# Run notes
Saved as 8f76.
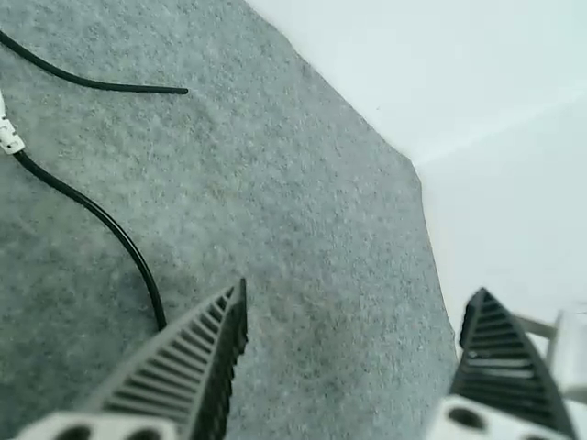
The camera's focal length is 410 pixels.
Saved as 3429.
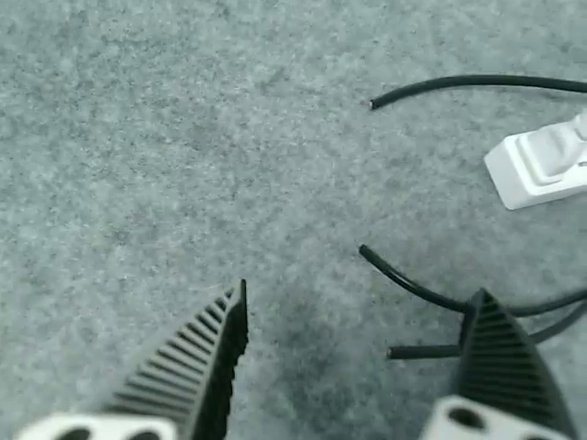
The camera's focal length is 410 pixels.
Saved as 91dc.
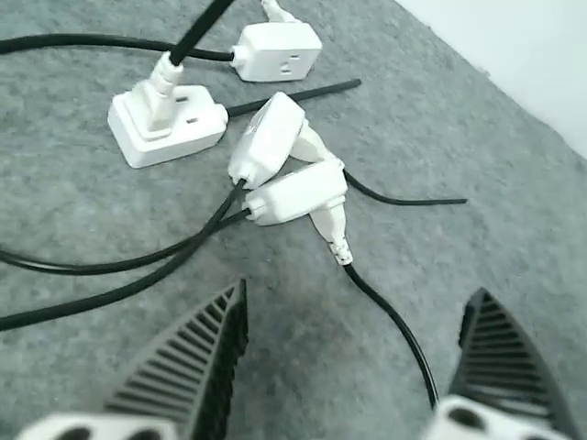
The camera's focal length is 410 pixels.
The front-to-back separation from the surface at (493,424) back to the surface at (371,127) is 231 mm.
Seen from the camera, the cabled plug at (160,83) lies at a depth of 162 mm.
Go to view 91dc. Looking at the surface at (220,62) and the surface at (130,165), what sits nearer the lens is the surface at (130,165).
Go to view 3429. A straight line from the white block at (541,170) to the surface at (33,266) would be 209 mm long.
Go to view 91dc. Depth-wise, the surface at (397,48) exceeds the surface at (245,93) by 105 mm.
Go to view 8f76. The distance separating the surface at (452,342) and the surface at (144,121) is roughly 558 mm.
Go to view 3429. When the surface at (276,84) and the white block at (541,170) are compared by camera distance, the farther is the surface at (276,84).
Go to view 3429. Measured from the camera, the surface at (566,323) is 165 mm away.
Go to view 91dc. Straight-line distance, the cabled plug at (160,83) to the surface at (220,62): 96 mm.
